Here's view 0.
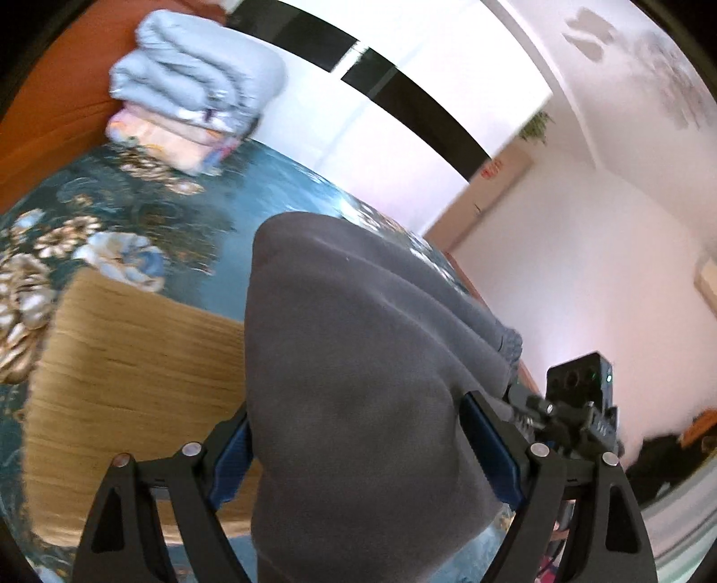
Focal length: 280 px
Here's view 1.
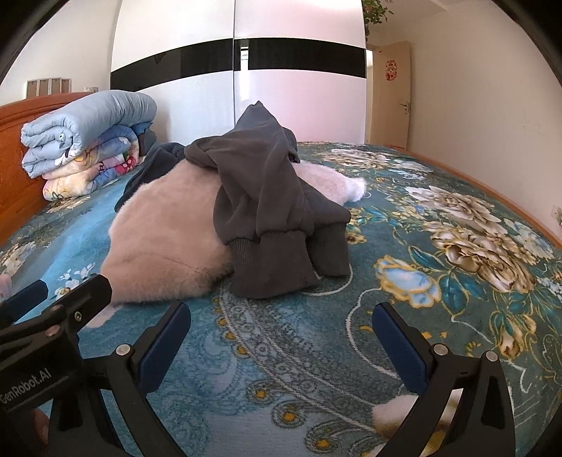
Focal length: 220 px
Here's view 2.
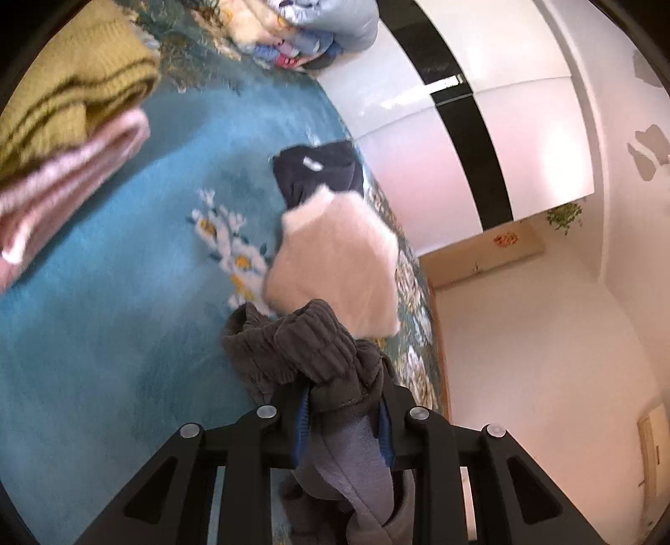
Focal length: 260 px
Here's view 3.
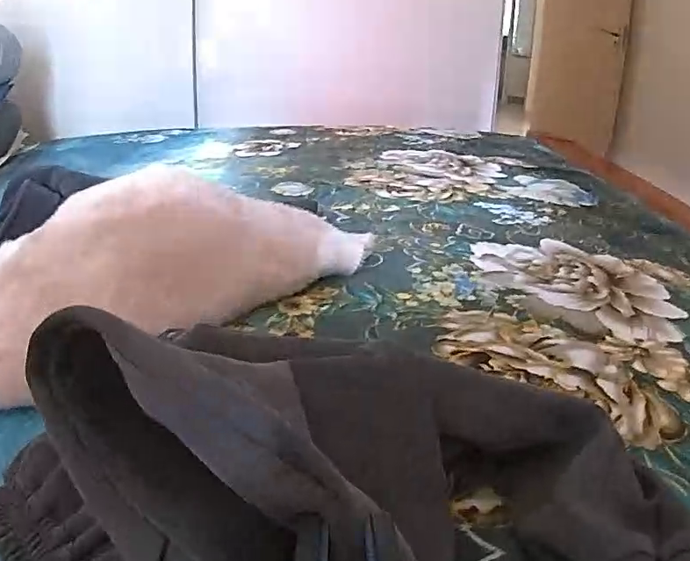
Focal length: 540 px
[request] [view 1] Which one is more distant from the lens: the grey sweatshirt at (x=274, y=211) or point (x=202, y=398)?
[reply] the grey sweatshirt at (x=274, y=211)
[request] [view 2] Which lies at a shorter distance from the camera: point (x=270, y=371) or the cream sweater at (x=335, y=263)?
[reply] point (x=270, y=371)
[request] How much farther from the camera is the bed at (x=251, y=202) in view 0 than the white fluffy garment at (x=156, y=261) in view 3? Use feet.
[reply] 0.7 feet
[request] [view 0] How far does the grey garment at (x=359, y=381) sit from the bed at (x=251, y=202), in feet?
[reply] 2.6 feet
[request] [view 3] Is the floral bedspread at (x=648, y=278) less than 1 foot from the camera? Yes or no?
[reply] no
